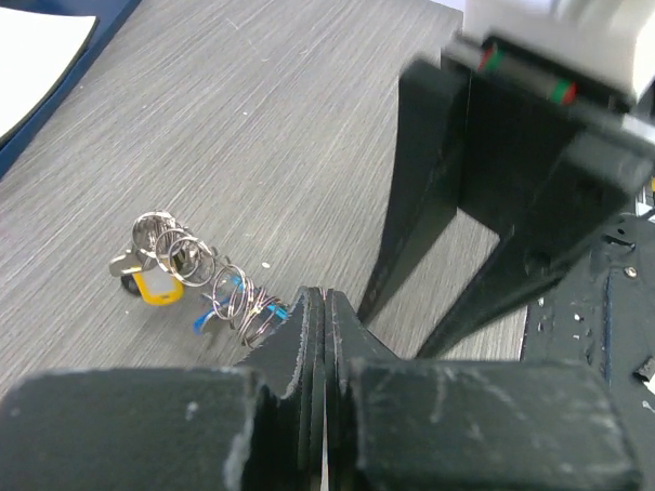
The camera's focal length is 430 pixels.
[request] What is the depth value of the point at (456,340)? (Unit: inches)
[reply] About 6.9 in.
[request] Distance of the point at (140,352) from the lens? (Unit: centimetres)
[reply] Looks like 25.8 cm.
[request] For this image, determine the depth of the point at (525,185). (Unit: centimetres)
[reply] About 16.0 cm.
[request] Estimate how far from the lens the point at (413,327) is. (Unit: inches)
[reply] That's 11.5 in.
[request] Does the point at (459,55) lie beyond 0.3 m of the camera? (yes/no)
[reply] No
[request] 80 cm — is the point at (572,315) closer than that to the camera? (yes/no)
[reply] Yes
